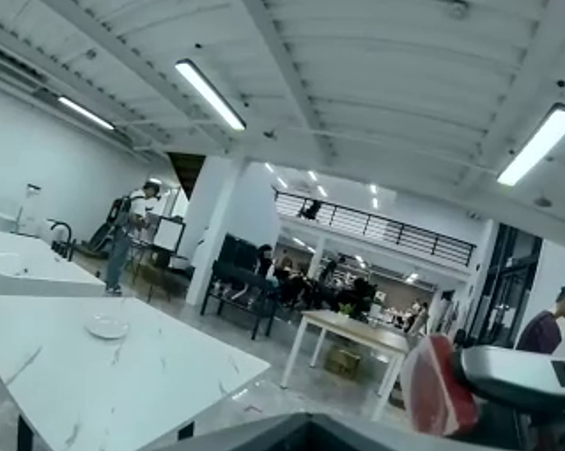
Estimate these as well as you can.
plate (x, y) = <105, 329>
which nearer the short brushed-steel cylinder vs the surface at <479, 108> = No short brushed-steel cylinder in view.
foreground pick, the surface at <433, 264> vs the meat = The meat.
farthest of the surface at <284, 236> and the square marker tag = Not found.
